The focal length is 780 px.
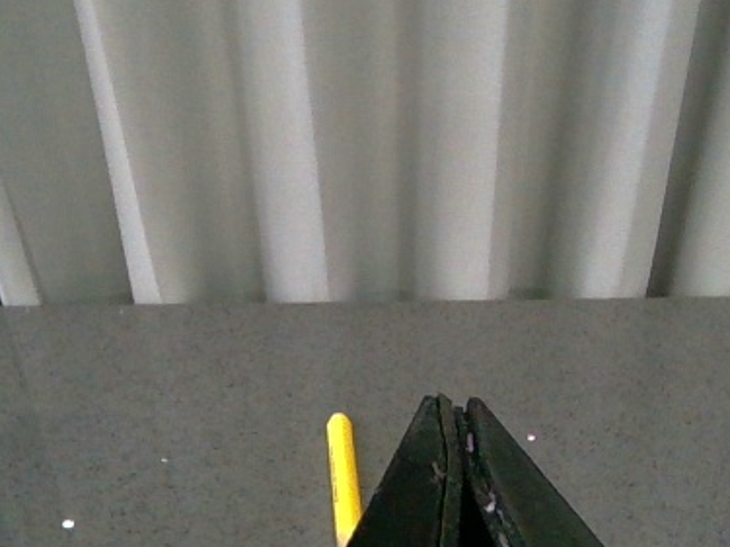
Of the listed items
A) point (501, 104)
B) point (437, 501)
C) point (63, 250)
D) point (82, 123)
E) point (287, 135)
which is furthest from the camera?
point (63, 250)

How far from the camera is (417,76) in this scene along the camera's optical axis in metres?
0.610

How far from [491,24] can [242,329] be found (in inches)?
12.05

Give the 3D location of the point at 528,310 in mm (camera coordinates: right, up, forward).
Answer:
(136, -30, 646)

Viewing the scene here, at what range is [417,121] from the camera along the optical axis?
629mm

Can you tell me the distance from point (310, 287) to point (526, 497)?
1.944ft

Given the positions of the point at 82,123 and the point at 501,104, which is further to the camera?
the point at 82,123

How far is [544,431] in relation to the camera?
20.43 inches

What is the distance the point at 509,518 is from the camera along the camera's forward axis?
75mm

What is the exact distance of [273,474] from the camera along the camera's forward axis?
0.490m

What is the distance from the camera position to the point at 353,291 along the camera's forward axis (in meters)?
0.696

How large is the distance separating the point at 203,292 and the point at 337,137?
20.3 centimetres

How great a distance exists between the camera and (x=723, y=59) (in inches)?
22.56

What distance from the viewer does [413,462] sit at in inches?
3.30

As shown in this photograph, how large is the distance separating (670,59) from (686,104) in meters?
0.093

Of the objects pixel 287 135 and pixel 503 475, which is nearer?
pixel 503 475

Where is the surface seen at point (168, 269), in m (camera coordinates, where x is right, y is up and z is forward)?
(-0.167, 0.004, 0.660)

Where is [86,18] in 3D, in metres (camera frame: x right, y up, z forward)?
(-0.191, 0.176, 0.527)

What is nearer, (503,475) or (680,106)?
(503,475)

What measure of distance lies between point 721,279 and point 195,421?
1.469 feet

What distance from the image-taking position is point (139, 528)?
0.455 metres

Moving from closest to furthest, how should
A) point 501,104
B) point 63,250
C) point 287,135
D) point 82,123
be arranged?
point 501,104, point 287,135, point 82,123, point 63,250

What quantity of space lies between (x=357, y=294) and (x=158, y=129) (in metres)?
0.226
